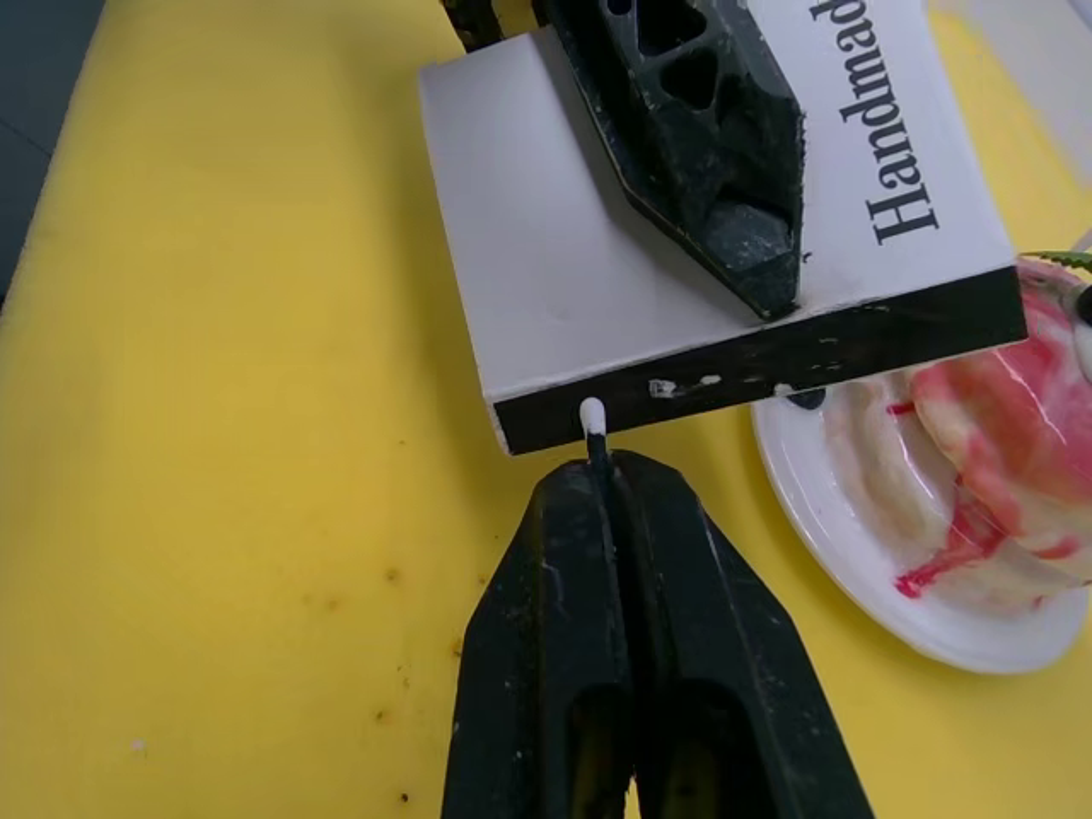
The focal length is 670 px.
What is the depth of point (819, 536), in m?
0.178
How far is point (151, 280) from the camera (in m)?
0.152
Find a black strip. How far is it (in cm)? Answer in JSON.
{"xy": [968, 314], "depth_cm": 9.9}
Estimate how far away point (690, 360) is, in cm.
10.4
